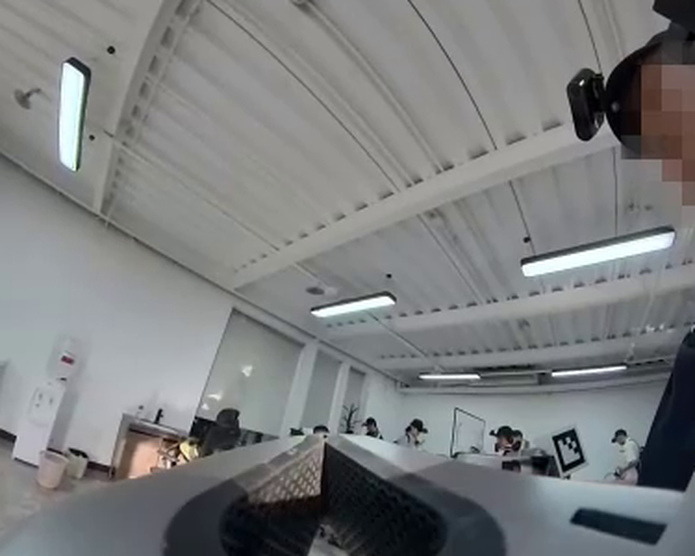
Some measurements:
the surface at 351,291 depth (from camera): 375.8 centimetres.
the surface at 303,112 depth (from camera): 171.5 centimetres.
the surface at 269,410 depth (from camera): 419.6 centimetres.
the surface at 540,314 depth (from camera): 303.8 centimetres.
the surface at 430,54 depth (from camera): 130.4 centimetres.
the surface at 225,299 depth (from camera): 395.7 centimetres.
